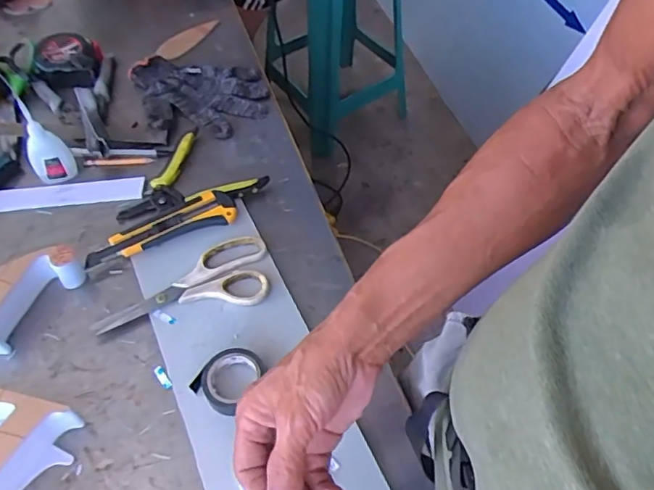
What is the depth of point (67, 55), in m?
0.76
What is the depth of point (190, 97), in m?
0.74
